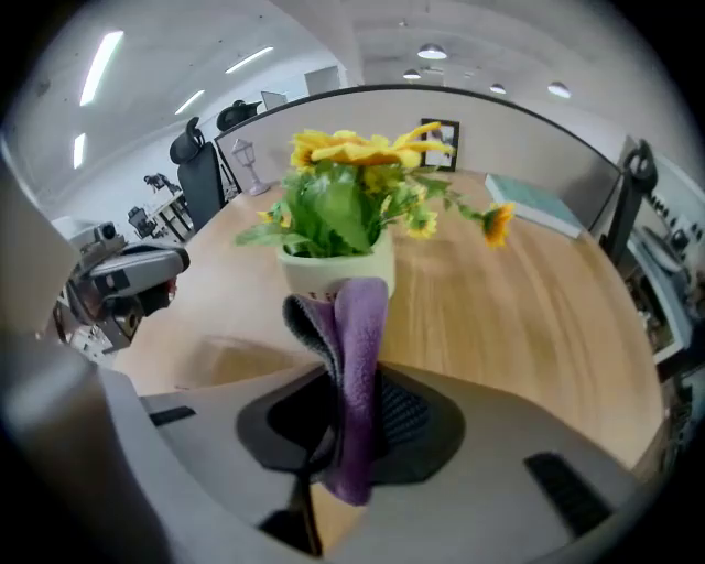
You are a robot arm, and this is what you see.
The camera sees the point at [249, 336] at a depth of 176 millimeters.
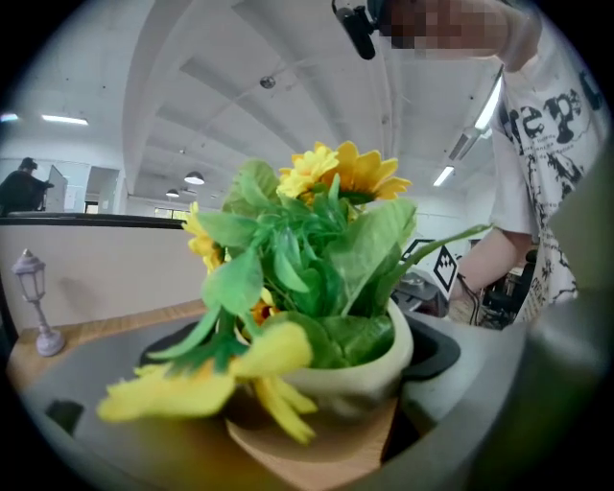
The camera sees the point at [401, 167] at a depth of 3728 millimeters.
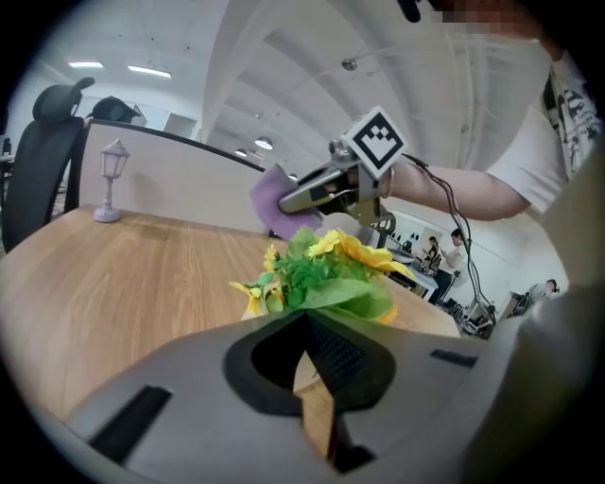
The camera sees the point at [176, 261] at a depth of 211 millimeters.
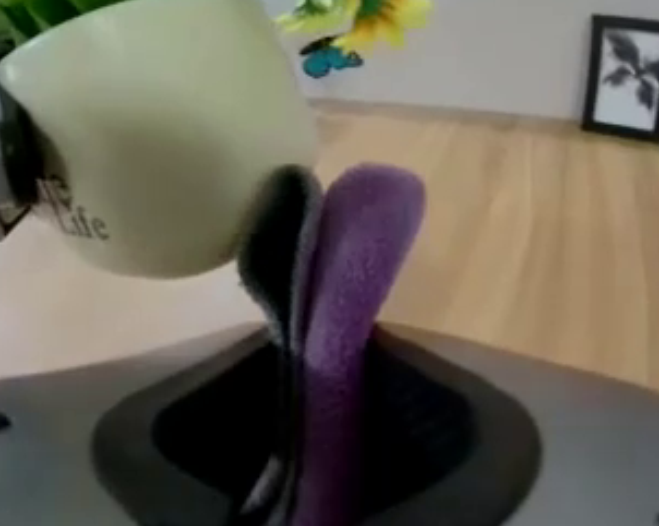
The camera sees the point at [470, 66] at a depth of 406 millimeters.
